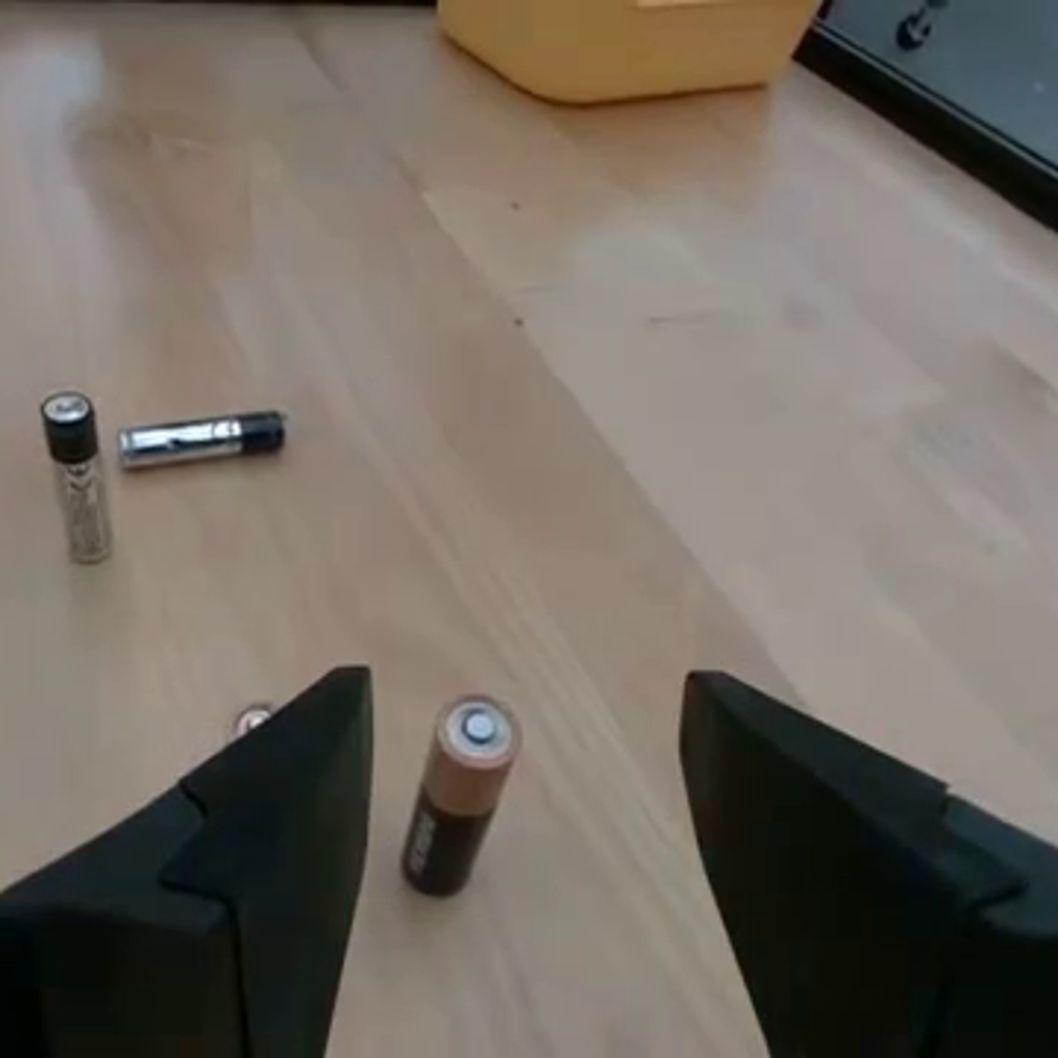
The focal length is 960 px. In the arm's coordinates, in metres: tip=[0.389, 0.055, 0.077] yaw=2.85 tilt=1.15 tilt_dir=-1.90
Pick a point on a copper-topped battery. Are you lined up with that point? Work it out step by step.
Copper-topped battery: at (454, 794)
Where the gripper would land if lowered vertically: (462, 986)
Gap right in the image: about -0.004 m
Gap up in the image: about 0.017 m
Image right, in the arm's axes = (cos(yaw), sin(yaw)) = (cos(2.85), sin(2.85)) = (-0.958, 0.287)
Image up, in the arm's axes = (-sin(yaw), cos(yaw)) = (-0.287, -0.958)
Move = gap right * image right + gap up * image up = -0.004 * (-0.958, 0.287) + 0.017 * (-0.287, -0.958) = (-0.001, -0.017) m
Goal = tip + move = (0.389, 0.055) + (-0.001, -0.017) = (0.388, 0.038) m
Length of the move = sqrt((-0.001)^2 + (-0.017)^2) = 0.017 m
Lined up (within 0.02 m)? 0.017 < 0.02, so yes
